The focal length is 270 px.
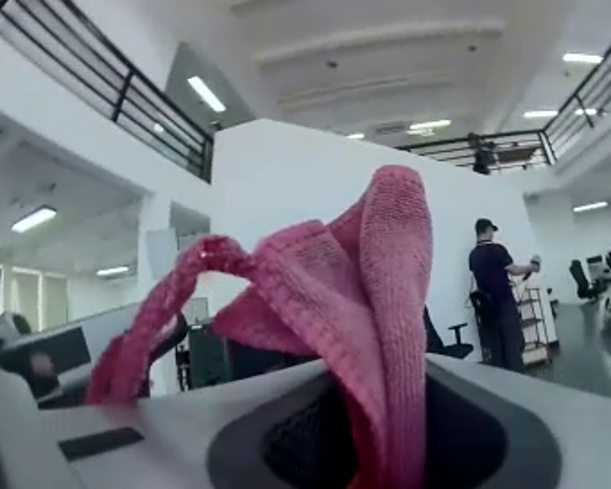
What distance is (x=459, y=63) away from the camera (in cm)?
454.1

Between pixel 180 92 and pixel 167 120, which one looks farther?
pixel 180 92

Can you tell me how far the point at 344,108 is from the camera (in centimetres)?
632.7

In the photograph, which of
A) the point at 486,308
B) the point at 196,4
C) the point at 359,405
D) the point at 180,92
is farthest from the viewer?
the point at 180,92

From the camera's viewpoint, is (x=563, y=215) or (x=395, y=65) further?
(x=395, y=65)

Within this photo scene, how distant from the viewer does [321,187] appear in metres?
3.27

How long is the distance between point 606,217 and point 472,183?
4376 millimetres

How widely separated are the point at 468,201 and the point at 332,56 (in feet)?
14.14

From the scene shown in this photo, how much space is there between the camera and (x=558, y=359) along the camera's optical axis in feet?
6.32

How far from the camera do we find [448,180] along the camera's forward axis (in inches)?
113.95

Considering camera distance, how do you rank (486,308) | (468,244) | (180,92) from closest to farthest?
1. (486,308)
2. (468,244)
3. (180,92)

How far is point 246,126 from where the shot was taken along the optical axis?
3790 mm

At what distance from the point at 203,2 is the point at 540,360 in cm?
685.4

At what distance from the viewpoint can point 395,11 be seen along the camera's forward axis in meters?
3.83

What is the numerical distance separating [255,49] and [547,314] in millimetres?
6642

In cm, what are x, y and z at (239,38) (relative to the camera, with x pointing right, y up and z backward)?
(-150.7, 385.3, -456.3)

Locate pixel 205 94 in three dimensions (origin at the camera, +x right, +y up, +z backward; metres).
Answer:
(-2.042, 2.768, -4.862)

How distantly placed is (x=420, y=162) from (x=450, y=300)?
1.71 m

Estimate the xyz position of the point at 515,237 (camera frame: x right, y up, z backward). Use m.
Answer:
(2.425, 0.041, -2.557)

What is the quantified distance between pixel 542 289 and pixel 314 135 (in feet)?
11.12

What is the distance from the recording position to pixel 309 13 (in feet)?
13.48

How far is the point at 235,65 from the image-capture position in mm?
4641

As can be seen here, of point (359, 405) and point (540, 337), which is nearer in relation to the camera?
point (359, 405)
